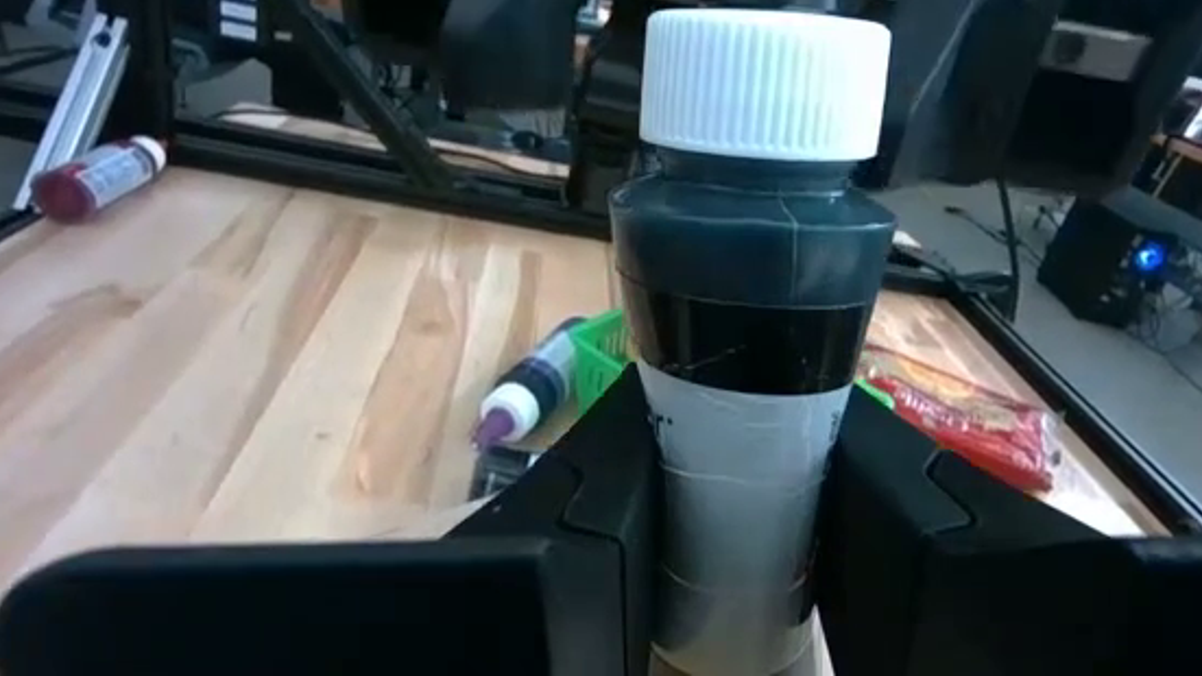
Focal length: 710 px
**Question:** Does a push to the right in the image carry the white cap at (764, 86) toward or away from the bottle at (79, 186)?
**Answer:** away from

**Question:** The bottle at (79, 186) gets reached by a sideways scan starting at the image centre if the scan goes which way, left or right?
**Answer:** left

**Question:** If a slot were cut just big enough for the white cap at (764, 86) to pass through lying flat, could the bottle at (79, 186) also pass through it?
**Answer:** no

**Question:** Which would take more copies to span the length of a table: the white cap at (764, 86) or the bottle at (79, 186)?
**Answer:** the white cap

